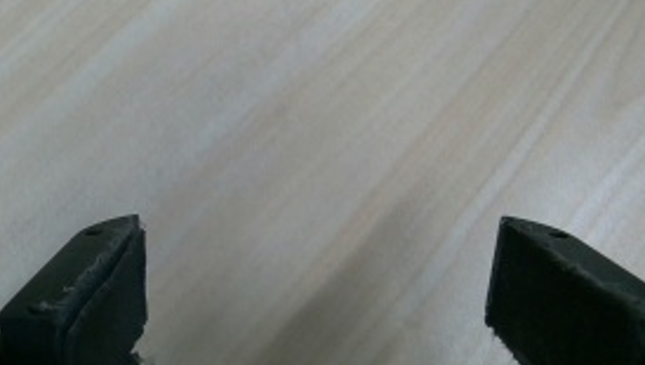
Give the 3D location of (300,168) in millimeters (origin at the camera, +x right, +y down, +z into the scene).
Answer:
(-6, -4, 136)

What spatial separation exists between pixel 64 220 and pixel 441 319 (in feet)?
0.323

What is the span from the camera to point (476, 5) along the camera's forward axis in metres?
0.159

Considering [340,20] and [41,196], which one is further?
[340,20]

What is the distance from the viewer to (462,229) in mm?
139

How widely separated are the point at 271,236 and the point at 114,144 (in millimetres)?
48

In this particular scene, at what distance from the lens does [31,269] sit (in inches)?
4.62

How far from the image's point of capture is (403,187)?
139 mm

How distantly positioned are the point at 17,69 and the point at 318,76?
8.2 cm

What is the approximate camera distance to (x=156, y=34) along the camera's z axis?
14.0 centimetres

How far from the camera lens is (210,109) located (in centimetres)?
13.6

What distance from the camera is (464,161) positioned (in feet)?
0.473

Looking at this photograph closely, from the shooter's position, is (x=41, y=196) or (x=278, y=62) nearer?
(x=41, y=196)

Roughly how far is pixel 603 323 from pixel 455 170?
73mm

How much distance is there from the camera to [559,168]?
148 millimetres

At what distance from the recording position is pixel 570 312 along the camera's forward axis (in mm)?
79

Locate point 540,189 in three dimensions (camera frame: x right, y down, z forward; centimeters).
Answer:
(5.9, 0.2, 14.6)

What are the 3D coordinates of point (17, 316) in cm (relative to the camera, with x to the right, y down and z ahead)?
(-3.8, 1.7, 6.0)

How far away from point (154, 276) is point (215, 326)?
0.064 feet

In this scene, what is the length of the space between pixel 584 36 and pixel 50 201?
15.9 centimetres

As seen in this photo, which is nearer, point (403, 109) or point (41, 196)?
point (41, 196)
